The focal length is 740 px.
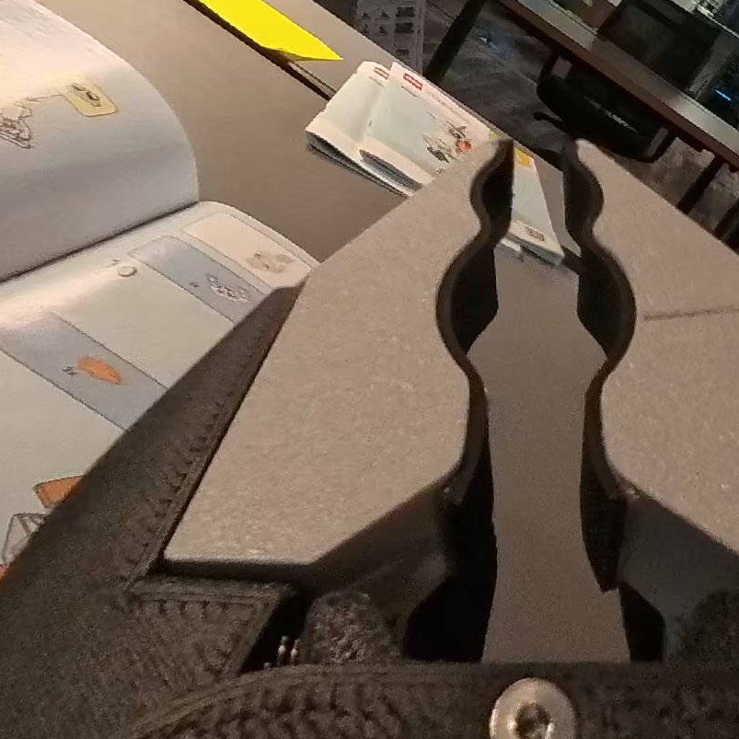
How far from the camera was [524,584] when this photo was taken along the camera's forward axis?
218mm

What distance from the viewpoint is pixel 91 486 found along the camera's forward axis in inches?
3.26

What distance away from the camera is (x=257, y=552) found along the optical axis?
0.07 metres

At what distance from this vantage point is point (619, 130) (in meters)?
2.69

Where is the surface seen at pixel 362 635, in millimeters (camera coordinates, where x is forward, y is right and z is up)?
(66, 1, -20)

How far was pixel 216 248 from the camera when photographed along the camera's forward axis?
0.26 metres

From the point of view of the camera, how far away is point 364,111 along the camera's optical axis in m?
0.42

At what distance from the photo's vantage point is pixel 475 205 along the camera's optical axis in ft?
0.36

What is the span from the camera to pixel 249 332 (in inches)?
3.77

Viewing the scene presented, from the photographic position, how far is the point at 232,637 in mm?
69

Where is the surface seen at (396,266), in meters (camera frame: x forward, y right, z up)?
(0.101, 0.004, 0.015)
